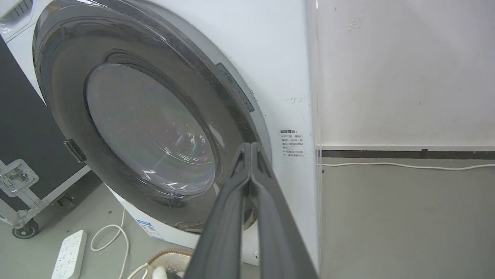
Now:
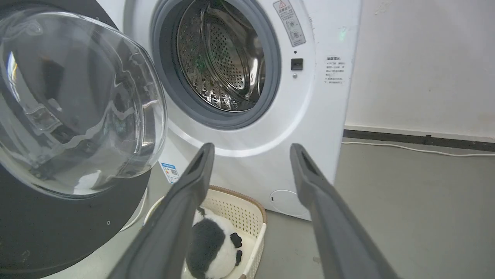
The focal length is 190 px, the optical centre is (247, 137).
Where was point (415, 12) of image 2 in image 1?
[392, 24]
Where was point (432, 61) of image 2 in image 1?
[418, 74]
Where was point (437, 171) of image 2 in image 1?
[438, 192]
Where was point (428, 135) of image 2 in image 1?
[424, 149]
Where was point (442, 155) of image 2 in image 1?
[442, 170]
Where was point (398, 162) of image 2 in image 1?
[395, 184]
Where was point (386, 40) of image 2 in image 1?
[364, 57]
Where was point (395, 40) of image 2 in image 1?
[375, 56]
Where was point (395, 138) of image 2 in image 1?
[389, 155]
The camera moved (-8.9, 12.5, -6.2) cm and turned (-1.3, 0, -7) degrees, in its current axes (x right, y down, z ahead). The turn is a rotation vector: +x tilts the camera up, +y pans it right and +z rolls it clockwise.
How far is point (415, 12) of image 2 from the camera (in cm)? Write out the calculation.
Match in image 1: (392, 24)
Lens distortion: too large to triangulate
Depth by eye ≈ 61.2 cm
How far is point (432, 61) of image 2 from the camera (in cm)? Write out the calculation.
Match in image 1: (418, 74)
Lens distortion: too large to triangulate
Depth by eye ≈ 66.3 cm
